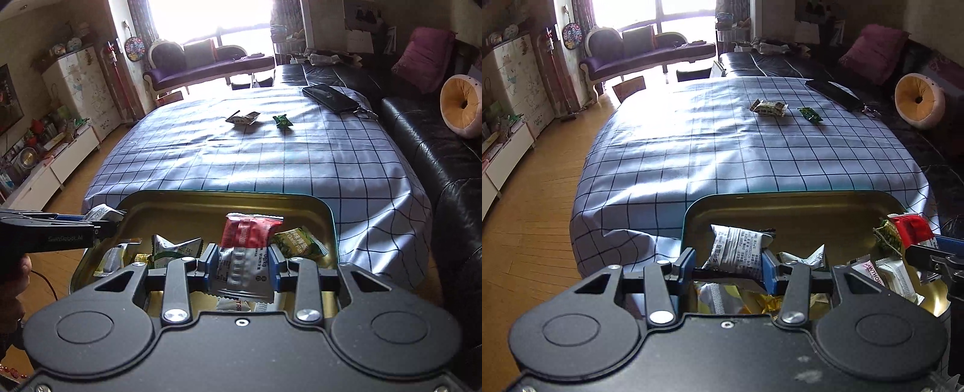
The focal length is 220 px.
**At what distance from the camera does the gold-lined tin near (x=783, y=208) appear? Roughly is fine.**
Maybe 286 millimeters.

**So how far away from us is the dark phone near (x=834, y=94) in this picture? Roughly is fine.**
Its depth is about 493 millimeters.

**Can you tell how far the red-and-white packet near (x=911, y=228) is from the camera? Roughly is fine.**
That's 154 millimeters.

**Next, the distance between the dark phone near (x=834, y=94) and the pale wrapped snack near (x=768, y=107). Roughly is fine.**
About 225 millimeters.

